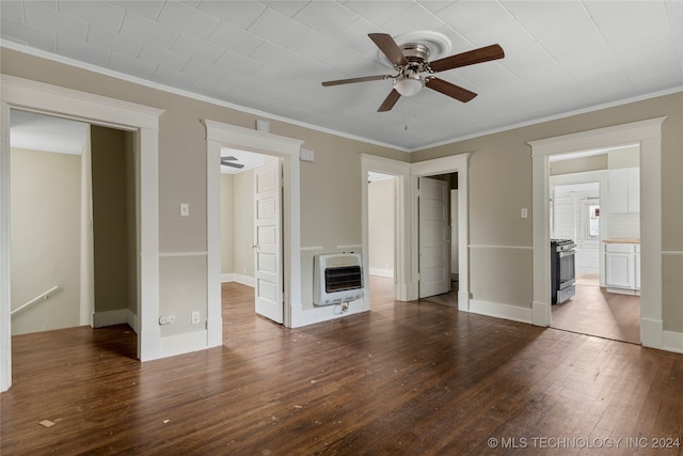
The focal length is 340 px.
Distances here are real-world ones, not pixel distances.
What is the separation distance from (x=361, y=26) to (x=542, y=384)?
2859 mm

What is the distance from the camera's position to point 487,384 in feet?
8.27

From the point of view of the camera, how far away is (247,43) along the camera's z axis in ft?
7.95

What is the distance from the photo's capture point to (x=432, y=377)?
2.65 metres

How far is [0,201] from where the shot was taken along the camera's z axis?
2.37m

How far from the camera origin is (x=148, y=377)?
2.68 m

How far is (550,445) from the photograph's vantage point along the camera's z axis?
181 centimetres

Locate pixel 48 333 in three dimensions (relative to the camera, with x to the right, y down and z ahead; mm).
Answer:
(-3231, 1165, 3707)

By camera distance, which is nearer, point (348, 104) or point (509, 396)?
point (509, 396)

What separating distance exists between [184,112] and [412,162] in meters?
3.56

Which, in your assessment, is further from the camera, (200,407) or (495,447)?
(200,407)

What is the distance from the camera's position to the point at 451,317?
445 cm

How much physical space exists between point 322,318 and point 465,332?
1729 millimetres

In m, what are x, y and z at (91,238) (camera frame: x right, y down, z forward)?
(-3.19, 0.14, 4.28)

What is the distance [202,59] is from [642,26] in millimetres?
3121

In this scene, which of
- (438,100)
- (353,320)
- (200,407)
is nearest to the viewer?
(200,407)

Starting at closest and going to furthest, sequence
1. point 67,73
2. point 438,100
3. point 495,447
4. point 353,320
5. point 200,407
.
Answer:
point 495,447 < point 200,407 < point 67,73 < point 438,100 < point 353,320

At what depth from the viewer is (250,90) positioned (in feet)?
10.6

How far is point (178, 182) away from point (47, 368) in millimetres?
1890

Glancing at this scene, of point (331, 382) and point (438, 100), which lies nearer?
point (331, 382)

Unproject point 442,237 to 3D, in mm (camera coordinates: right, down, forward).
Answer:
(1817, 173, 6055)

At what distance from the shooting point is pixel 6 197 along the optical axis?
7.91ft

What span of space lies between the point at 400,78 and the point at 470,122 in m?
2.19
